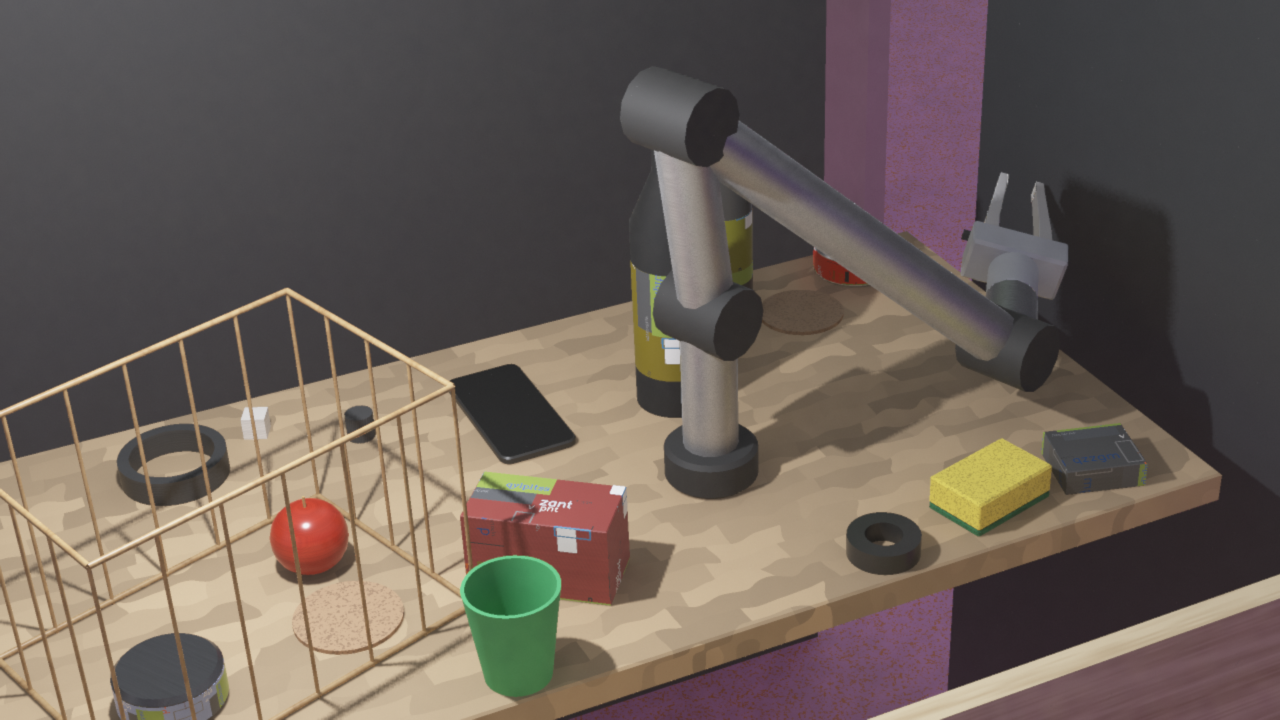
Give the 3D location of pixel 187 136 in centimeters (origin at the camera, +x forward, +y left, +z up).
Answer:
(191.5, 45.1, 22.3)

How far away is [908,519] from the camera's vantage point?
1.607 meters

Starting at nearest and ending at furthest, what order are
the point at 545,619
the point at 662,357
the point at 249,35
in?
the point at 545,619 → the point at 662,357 → the point at 249,35

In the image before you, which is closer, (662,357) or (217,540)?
(217,540)

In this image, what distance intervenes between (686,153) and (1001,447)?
1.350ft

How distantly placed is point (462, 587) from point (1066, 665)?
1.512 feet

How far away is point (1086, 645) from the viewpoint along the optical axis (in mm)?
1241

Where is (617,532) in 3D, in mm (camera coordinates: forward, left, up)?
(1552, 18, -139)

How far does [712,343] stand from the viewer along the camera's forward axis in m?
1.586

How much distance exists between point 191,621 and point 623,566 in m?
0.353

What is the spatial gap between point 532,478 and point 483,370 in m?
0.297

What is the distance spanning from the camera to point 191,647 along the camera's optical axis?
1474 mm

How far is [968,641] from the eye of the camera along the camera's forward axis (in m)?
2.407

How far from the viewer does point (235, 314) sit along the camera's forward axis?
155.9 centimetres

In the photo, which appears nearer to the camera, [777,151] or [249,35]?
[777,151]

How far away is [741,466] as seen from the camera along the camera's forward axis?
1664mm

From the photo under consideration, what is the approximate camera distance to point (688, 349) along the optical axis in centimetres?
162.1
